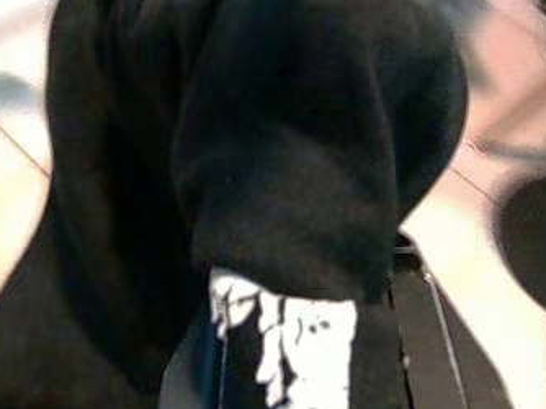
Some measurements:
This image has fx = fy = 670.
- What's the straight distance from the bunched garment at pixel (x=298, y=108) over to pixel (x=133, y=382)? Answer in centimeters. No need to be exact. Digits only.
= 6
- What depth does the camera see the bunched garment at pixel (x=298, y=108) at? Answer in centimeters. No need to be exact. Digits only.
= 7
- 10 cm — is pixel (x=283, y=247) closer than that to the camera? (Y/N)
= Y
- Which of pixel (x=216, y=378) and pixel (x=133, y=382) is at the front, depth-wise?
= pixel (x=216, y=378)
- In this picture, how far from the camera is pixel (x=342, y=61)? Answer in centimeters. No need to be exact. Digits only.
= 7
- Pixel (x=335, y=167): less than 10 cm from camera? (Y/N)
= Y
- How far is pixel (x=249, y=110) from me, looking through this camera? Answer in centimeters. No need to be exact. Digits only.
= 7
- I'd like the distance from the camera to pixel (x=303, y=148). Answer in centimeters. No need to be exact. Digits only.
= 7
